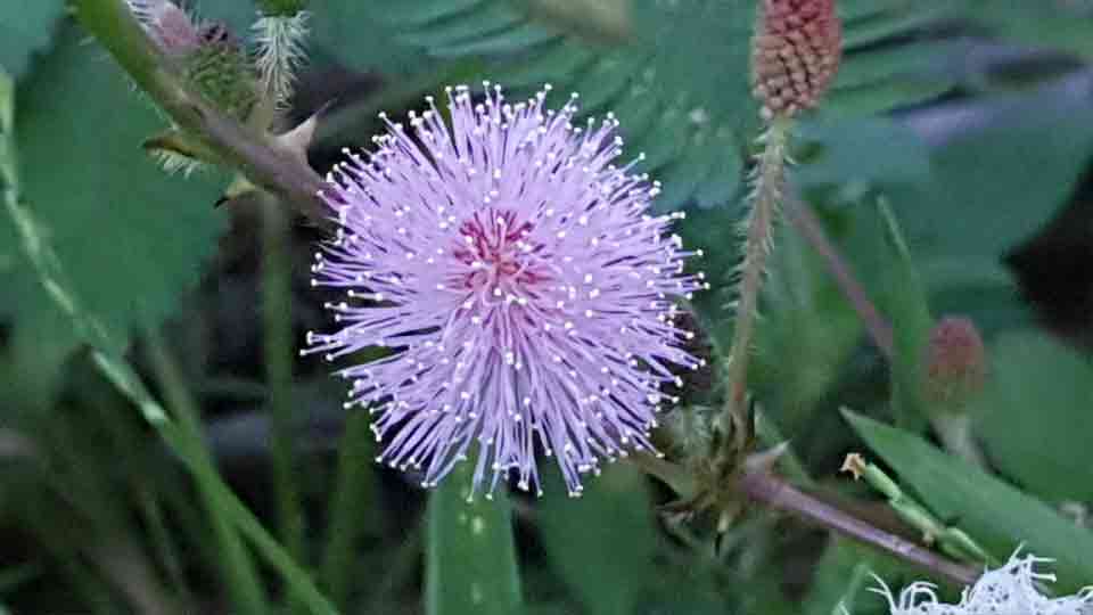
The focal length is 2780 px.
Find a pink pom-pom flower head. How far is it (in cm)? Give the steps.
Pixel: (504, 292)
Edges: (429, 97), (580, 490)
Span in pixels = sqrt((580 - 429)**2 + (490 - 97)**2) = 421 px
Actual span ~ 2.3 cm
Distance from the camera = focal length * actual span / span in pixels = 2780 * 2.3 / 421 = 15.2 cm
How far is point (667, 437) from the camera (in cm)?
16.0
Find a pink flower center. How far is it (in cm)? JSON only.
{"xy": [499, 253], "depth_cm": 15.4}
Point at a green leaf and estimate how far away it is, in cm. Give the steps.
Pixel: (896, 304)
Edges: (871, 197), (921, 425)
Span in pixels = sqrt((921 - 871)**2 + (425 - 197)**2) = 233 px
Actual span ~ 1.5 cm
Distance from the camera = focal length * actual span / span in pixels = 2780 * 1.5 / 233 = 17.9 cm
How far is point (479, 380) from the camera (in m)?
0.154
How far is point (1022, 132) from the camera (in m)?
0.224
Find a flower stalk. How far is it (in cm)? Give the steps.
Pixel: (754, 272)
Edges: (736, 450), (777, 117)
Span in pixels = sqrt((777 - 736)**2 + (450 - 117)**2) = 336 px
Actual span ~ 1.9 cm
Distance from the camera = focal length * actual span / span in pixels = 2780 * 1.9 / 336 = 15.7 cm
